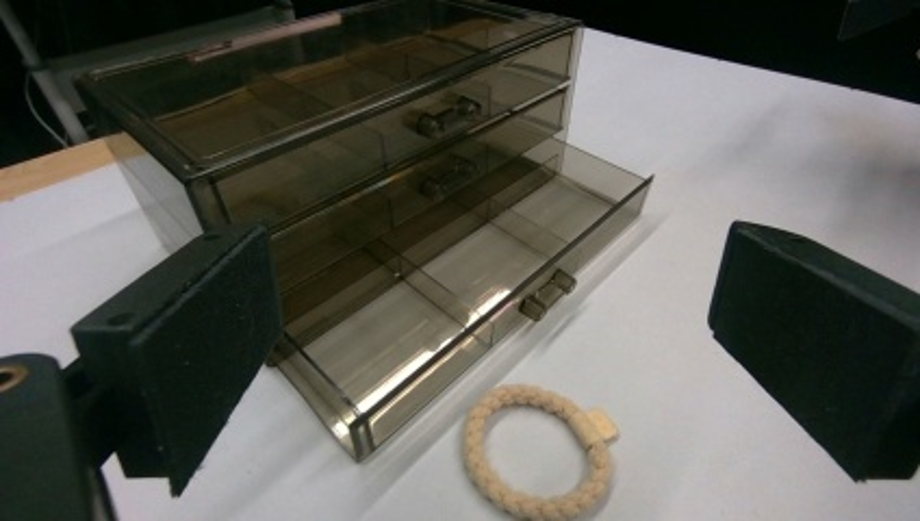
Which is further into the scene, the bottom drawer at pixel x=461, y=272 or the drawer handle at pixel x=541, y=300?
the bottom drawer

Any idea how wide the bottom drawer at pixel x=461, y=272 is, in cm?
8.8 cm

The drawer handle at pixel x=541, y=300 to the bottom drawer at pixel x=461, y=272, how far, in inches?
2.2 in

